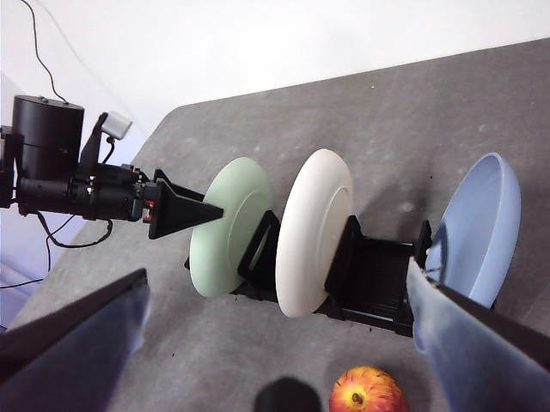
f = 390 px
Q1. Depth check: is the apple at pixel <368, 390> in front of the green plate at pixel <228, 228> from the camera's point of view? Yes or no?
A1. Yes.

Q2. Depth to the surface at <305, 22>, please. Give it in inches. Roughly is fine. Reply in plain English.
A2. Approximately 30 inches.

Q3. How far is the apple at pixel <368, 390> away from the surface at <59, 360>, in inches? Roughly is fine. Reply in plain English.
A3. 13 inches or so.

